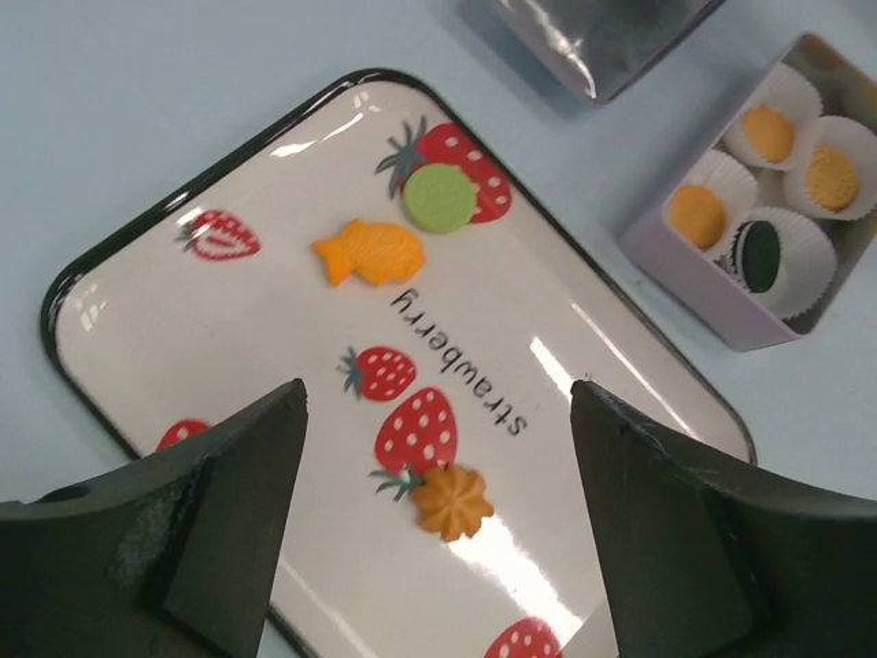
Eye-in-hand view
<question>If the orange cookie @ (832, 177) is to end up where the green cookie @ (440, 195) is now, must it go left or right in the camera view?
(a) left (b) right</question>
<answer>a</answer>
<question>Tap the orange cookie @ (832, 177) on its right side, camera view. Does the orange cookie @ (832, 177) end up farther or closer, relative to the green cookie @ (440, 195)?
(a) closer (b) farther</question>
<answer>a</answer>
